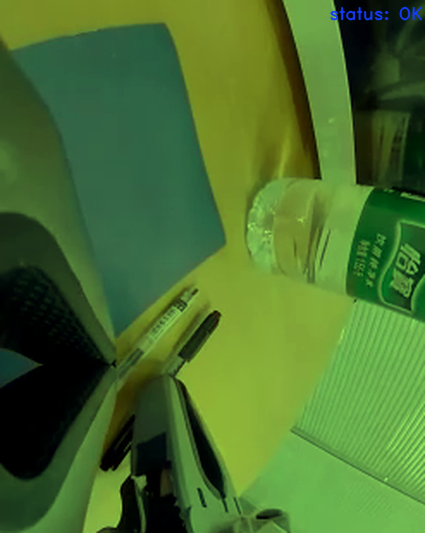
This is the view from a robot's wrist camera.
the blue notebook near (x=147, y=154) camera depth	15.0 cm
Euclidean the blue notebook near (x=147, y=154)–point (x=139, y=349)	11.7 cm
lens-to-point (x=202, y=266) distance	20.1 cm
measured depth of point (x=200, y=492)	9.9 cm
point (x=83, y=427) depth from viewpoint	7.0 cm
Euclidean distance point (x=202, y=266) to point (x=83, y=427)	14.5 cm
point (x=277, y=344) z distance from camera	33.2 cm
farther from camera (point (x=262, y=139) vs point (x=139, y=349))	point (x=262, y=139)
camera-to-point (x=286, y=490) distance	114.5 cm
